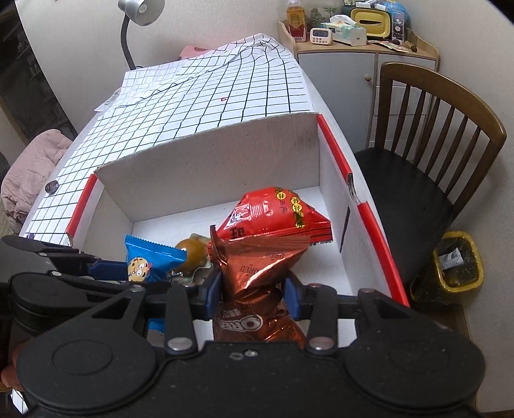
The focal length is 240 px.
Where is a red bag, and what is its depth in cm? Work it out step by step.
Pixel: (272, 211)
Opposite edges: (232, 212), (324, 217)
Size in pixels = √((324 - 232)² + (217 - 212)²) = 92 px
Real size ≈ 8.0 cm
Depth = focal length · real size / size in pixels = 240 · 8.0 / 92 = 20.9 cm
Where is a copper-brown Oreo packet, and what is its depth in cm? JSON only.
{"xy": [254, 264], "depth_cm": 13.1}
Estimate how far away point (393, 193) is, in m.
0.636
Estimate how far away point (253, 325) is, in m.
0.119
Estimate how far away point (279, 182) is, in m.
0.294
